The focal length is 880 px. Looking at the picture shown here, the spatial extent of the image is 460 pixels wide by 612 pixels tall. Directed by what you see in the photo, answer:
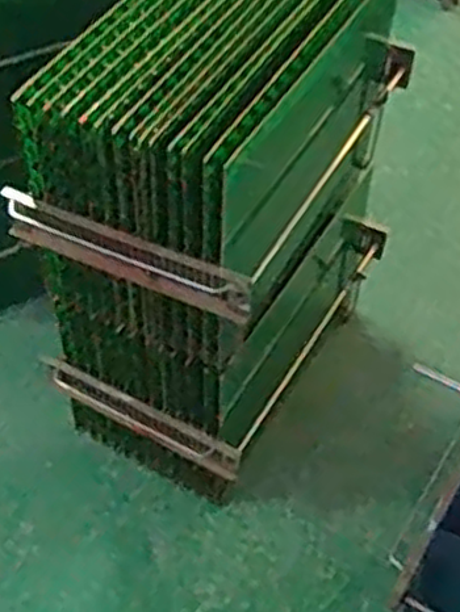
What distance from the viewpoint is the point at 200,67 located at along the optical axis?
1224 mm

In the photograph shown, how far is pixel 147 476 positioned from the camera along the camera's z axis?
1.705m

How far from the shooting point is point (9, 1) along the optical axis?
151.8cm

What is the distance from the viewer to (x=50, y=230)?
129.1 cm

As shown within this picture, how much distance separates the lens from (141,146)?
112.9 cm

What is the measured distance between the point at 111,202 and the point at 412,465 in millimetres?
859

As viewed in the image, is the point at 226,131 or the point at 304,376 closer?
the point at 226,131

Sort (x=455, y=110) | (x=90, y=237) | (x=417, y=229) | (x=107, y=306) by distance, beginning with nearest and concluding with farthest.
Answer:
(x=90, y=237) < (x=107, y=306) < (x=417, y=229) < (x=455, y=110)

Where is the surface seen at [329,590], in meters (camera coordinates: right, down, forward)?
(0.175, 0.505, 1.571)

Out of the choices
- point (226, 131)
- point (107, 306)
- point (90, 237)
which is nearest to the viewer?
point (226, 131)

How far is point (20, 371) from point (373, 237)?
2.591 ft

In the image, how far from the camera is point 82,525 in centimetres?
164.3

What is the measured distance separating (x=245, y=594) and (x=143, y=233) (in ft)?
2.359

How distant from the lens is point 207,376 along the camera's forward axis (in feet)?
4.535

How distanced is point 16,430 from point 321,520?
0.632 m

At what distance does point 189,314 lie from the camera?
1343mm

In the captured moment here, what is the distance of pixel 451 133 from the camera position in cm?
247.6

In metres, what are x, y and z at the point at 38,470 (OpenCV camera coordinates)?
(-0.377, 0.326, 1.708)

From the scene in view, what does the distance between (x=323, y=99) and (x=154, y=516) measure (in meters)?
0.820

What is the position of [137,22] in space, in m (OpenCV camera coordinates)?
(-0.137, -0.418, 1.296)

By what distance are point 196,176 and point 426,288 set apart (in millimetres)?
1066

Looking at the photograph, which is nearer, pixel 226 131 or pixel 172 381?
pixel 226 131

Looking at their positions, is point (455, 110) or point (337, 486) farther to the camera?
point (455, 110)
